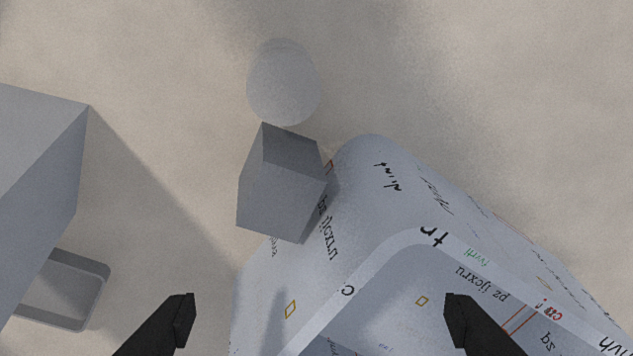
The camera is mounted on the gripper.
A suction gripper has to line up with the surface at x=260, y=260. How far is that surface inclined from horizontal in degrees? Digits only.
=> 90
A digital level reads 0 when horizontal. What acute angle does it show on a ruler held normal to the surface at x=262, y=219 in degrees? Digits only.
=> 90
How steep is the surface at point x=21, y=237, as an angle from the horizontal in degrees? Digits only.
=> 90
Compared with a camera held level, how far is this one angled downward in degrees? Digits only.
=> 62
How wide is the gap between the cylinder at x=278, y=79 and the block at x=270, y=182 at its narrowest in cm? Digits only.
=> 1.0
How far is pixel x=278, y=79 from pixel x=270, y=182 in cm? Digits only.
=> 4.1
